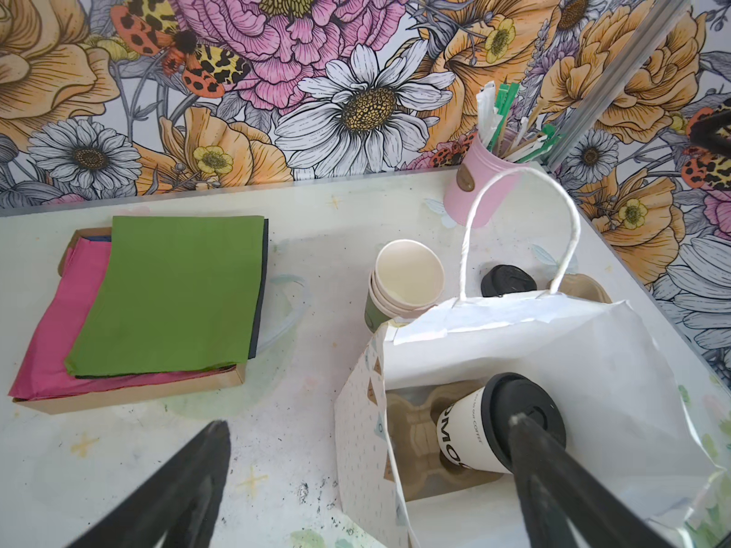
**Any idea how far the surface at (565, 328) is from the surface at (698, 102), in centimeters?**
About 63.4 centimeters.

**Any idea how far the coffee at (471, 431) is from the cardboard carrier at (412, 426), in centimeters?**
About 9.4 centimeters.

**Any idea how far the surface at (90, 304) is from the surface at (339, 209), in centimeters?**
About 38.5 centimeters.

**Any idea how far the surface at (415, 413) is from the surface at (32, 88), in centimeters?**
About 61.2 centimeters.

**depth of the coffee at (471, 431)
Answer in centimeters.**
About 30.8 centimeters.

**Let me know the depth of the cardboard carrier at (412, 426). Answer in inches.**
About 15.1 inches.

